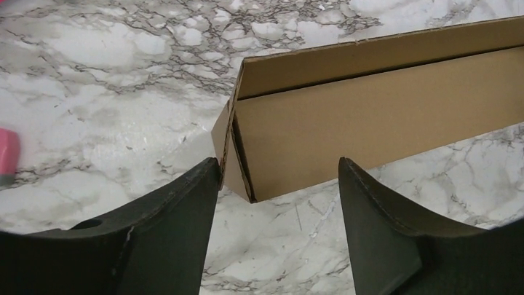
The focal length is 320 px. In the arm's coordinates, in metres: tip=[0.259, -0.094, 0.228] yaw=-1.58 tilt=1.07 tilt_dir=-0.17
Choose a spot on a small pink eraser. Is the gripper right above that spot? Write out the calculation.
Small pink eraser: at (0, 138)
Going straight down, the gripper lands at: (260, 167)
Error right in the picture ≈ -0.206 m
Error up in the picture ≈ 0.029 m
Picture right, in the arm's axes = (cos(yaw), sin(yaw)) = (cos(-1.58), sin(-1.58)) = (-0.009, -1.000)
Picture up, in the arm's axes = (-sin(yaw), cos(yaw)) = (1.000, -0.009)
Move = error right · picture right + error up · picture up = -0.206 · (-0.009, -1.000) + 0.029 · (1.000, -0.009) = (0.031, 0.206) m
New position = tip + move = (0.259, -0.094) + (0.031, 0.206) = (0.290, 0.112) m
Length of the move = √(0.031² + 0.206²) = 0.208 m
Lined up (within 0.02 m)? 0.208 ≥ 0.02, so no
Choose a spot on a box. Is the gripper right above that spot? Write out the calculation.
Box: at (375, 100)
Going straight down, the gripper lands at: (260, 167)
Error right in the picture ≈ 0.075 m
Error up in the picture ≈ 0.045 m
Picture right, in the arm's axes = (cos(yaw), sin(yaw)) = (cos(-1.58), sin(-1.58)) = (-0.009, -1.000)
Picture up, in the arm's axes = (-sin(yaw), cos(yaw)) = (1.000, -0.009)
Move = error right · picture right + error up · picture up = 0.075 · (-0.009, -1.000) + 0.045 · (1.000, -0.009) = (0.044, -0.075) m
New position = tip + move = (0.259, -0.094) + (0.044, -0.075) = (0.303, -0.169) m
Length of the move = √(0.044² + (-0.075)²) = 0.087 m
Lined up (within 0.02 m)? 0.087 ≥ 0.02, so no
